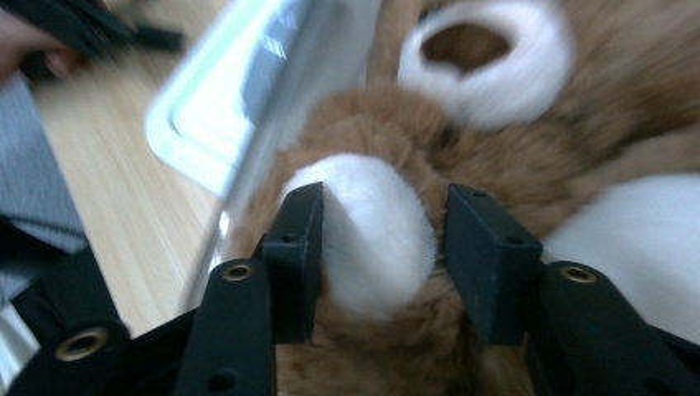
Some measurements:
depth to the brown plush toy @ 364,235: 11cm
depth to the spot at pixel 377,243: 11cm
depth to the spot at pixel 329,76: 27cm
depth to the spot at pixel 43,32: 26cm
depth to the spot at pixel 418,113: 13cm
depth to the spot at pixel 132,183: 27cm
